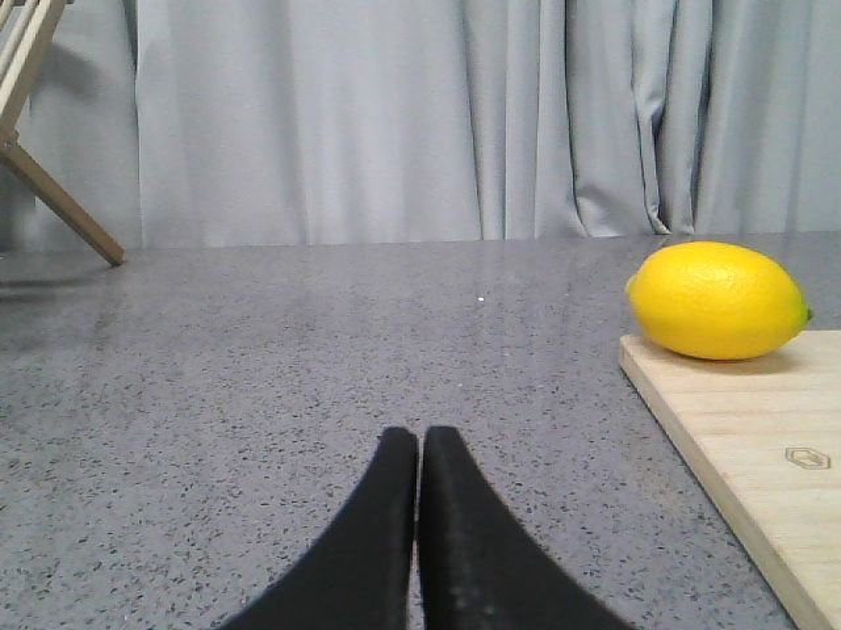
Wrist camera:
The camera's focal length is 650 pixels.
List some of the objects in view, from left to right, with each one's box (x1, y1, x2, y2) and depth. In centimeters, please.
- wooden rack: [0, 0, 125, 266], 54.2 cm
- gray curtain: [21, 0, 841, 248], 67.4 cm
- wooden cutting board: [620, 331, 841, 630], 28.6 cm
- yellow lemon: [625, 242, 811, 360], 33.6 cm

